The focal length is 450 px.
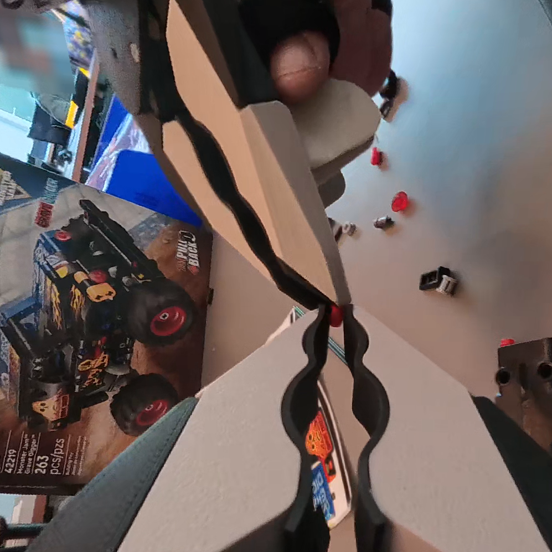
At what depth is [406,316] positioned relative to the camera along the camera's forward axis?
0.715 feet

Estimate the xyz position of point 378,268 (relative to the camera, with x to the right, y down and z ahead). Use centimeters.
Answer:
(5.9, -0.2, 24.8)

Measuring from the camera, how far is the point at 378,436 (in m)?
0.081

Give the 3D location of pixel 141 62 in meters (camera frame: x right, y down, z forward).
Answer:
(-0.044, -0.071, 0.180)

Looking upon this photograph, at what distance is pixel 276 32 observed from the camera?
14.9 centimetres

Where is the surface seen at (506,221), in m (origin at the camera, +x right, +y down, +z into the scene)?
(0.098, -0.022, 0.185)

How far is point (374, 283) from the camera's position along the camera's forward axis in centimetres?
24.7

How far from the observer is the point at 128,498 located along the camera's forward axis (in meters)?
0.071

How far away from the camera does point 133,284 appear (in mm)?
433

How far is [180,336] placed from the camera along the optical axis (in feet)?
1.422

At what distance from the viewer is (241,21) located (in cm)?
15.2

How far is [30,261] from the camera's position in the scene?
1.299ft

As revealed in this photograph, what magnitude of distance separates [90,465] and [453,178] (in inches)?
12.89
